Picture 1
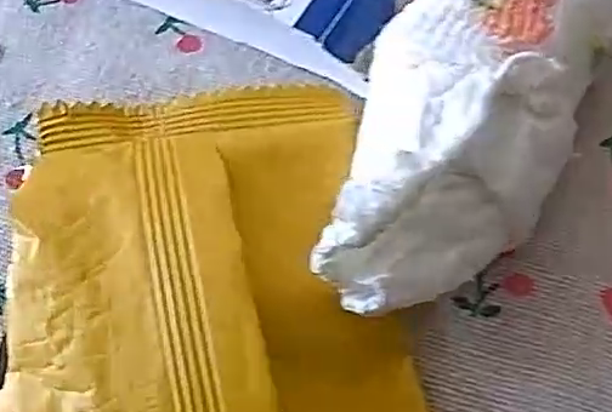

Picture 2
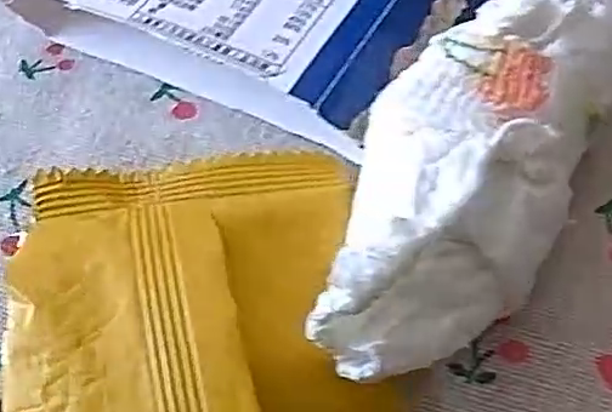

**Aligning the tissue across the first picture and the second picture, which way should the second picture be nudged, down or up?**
Up.

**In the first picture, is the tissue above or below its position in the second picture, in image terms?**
Above.

